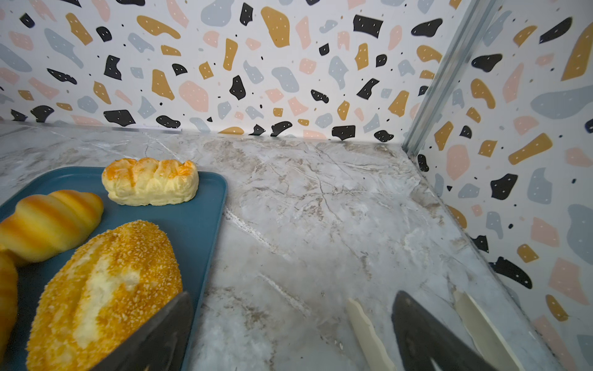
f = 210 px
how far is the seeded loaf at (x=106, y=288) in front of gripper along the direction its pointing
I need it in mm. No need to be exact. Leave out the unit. 45
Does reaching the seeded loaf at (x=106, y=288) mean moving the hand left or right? left
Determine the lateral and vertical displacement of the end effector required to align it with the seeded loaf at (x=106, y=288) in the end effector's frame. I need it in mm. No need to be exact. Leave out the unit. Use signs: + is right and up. (-144, -50)
